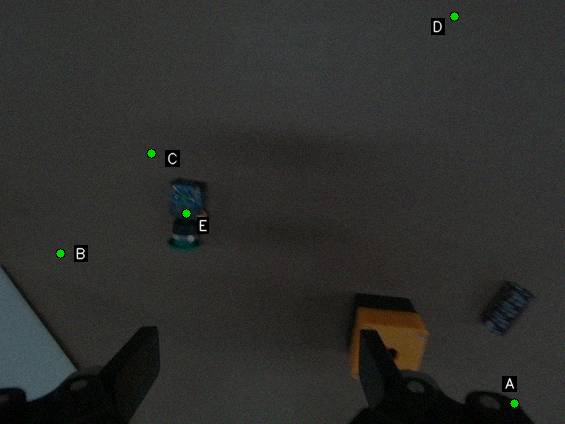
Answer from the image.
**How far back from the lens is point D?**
~32.3 cm

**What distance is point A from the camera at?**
~9.8 cm

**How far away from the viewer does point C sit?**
~38.3 cm

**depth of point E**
~37.4 cm

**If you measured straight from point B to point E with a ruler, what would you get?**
~19.5 cm

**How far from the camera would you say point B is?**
~43.2 cm

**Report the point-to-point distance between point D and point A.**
~34.5 cm

